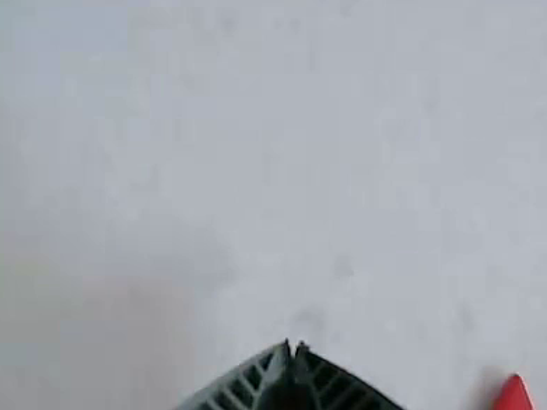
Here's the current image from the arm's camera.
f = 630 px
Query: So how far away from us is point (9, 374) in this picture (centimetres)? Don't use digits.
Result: Seventeen centimetres.
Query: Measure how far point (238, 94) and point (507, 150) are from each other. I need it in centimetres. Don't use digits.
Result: Eight centimetres.
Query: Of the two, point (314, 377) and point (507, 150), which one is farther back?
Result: Point (507, 150).
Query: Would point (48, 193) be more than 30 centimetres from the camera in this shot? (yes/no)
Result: No.
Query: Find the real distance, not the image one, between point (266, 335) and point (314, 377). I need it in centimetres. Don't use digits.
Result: Six centimetres.
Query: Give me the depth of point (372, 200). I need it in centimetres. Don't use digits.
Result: Eighteen centimetres.
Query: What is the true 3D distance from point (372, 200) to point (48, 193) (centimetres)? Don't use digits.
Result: Nine centimetres.
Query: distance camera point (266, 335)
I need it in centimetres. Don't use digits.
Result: Seventeen centimetres.
